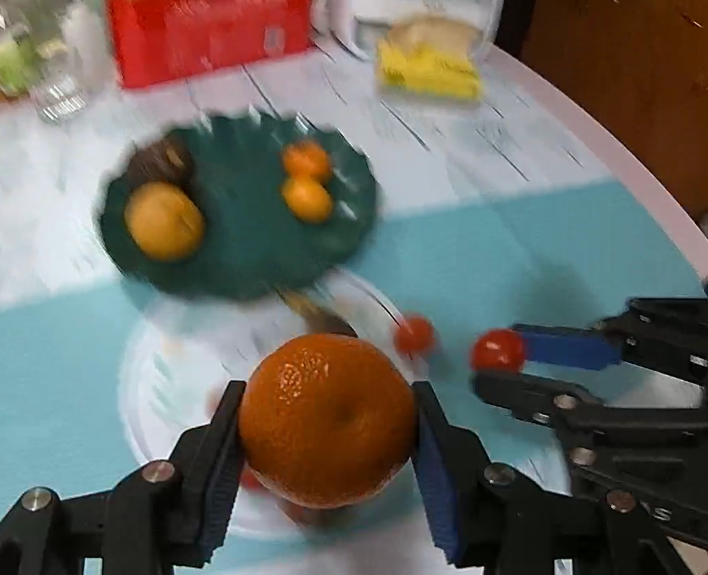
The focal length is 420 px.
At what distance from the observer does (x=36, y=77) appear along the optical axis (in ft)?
1.203

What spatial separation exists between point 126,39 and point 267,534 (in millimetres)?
539

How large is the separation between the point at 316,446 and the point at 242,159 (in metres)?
0.347

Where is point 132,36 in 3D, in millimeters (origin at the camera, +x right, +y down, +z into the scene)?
(-265, -310, 397)

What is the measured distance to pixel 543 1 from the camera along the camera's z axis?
1.702 meters

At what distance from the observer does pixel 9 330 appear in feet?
0.819

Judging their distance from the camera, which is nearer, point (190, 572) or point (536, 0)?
point (190, 572)

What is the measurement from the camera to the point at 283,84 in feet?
1.659

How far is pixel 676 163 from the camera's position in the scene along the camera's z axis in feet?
4.527

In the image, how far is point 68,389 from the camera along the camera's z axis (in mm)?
234

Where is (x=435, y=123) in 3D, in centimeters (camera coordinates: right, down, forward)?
(10.1, -19.9, 48.1)

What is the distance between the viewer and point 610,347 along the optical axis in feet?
0.538

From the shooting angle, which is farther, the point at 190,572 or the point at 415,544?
the point at 415,544

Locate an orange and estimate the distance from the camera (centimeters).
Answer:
[329,421], 9.8 centimeters

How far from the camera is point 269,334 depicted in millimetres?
285

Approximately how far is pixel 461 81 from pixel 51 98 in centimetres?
52.7

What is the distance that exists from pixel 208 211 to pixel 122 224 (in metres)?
0.075
